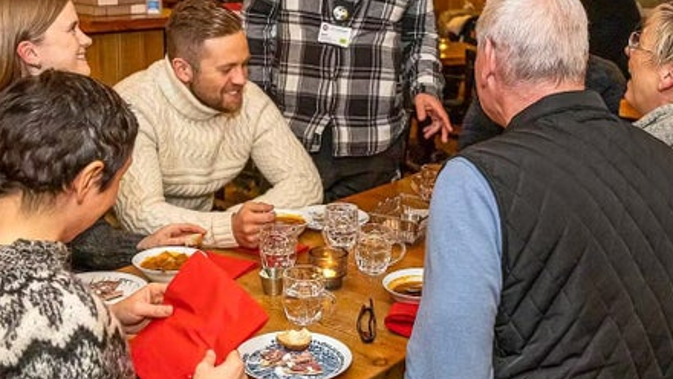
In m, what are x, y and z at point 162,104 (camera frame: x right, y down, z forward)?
(-0.50, -0.25, 2.52)

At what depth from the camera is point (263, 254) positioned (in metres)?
1.91

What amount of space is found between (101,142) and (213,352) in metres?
0.40

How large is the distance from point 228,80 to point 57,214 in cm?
117

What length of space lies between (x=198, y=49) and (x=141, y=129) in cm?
27

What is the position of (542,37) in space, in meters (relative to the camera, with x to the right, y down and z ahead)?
(0.37, -0.27, 1.52)

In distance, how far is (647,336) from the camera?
4.54 ft

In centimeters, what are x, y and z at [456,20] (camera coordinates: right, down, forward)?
(98, -137, 696)

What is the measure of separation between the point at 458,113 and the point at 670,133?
13.6 ft

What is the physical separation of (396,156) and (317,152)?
311mm

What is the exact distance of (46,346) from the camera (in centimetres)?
116

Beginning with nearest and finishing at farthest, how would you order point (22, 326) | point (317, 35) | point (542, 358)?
point (22, 326)
point (542, 358)
point (317, 35)

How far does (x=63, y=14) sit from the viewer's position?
2.15m

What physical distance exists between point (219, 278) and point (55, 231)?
0.35 metres

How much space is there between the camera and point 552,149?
137 cm

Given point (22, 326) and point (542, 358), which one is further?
point (542, 358)

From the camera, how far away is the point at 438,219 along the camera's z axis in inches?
54.4

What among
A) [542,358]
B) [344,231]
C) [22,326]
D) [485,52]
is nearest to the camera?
[22,326]

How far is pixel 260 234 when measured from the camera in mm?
1933

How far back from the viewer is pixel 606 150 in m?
1.41

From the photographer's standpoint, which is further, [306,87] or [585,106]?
[306,87]

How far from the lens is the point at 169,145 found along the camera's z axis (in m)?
2.54

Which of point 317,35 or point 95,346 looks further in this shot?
point 317,35
